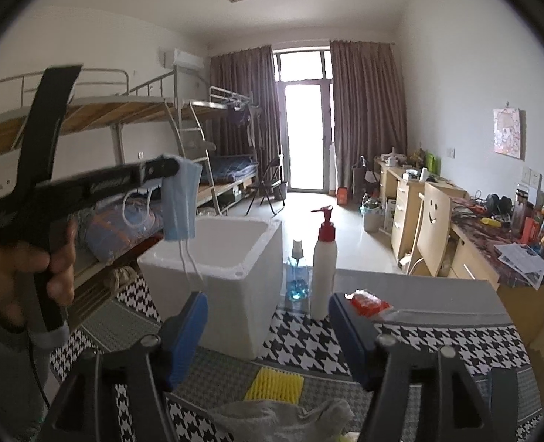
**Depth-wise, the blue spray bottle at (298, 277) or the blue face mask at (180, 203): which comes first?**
blue face mask

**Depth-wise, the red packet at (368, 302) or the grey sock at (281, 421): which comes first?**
grey sock

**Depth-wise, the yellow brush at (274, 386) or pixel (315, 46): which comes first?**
yellow brush at (274, 386)

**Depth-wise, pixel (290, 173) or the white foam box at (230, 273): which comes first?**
white foam box at (230, 273)

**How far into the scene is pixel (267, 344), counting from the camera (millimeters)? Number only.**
319

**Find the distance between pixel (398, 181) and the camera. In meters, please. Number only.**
1.757

